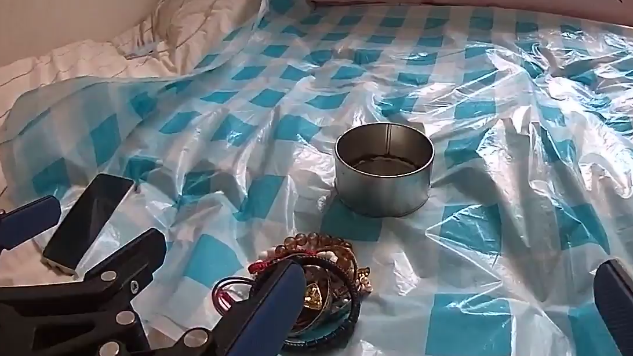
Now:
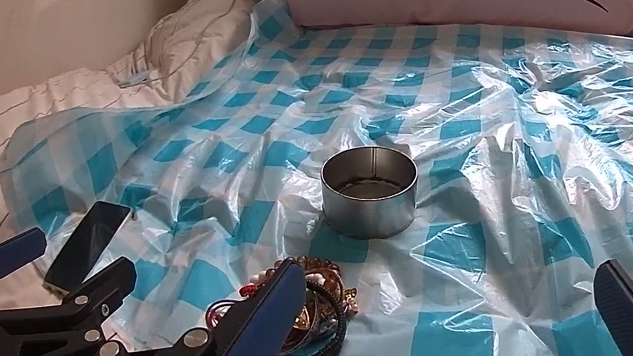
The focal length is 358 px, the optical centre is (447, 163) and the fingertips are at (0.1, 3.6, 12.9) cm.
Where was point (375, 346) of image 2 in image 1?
[391, 328]
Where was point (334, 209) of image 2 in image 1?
[347, 185]
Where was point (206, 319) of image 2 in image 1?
[212, 298]
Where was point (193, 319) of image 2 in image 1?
[198, 297]
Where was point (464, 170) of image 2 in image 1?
[480, 151]
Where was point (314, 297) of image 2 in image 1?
[327, 276]
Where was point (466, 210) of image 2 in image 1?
[482, 192]
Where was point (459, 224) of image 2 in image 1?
[475, 205]
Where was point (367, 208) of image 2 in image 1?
[382, 185]
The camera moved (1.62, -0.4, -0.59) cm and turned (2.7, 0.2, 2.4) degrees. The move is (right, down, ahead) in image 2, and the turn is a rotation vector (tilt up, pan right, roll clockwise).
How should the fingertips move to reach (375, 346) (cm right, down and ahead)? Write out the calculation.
Match in image 1: (391, 328)
Lens distortion: too large to triangulate
Depth by eye ≈ 22.3 cm
Right of the camera ≈ -5.0 cm
Down from the camera ≈ 12.8 cm
From the fingertips = (right, down, depth) - fingertips = (-5.0, 12.8, 22.3) - (0.1, 3.6, 12.9) = (-5.1, 9.2, 9.4) cm
Between the fingers? no
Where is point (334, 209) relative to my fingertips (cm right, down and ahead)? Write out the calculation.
Match in image 1: (347, 185)
Lens distortion: too large to triangulate
Depth by eye ≈ 33.0 cm
Right of the camera ≈ -10.8 cm
Down from the camera ≈ 4.4 cm
From the fingertips = (right, down, depth) - fingertips = (-10.8, 4.4, 33.0) - (0.1, 3.6, 12.9) = (-10.9, 0.8, 20.1) cm
Between the fingers? no
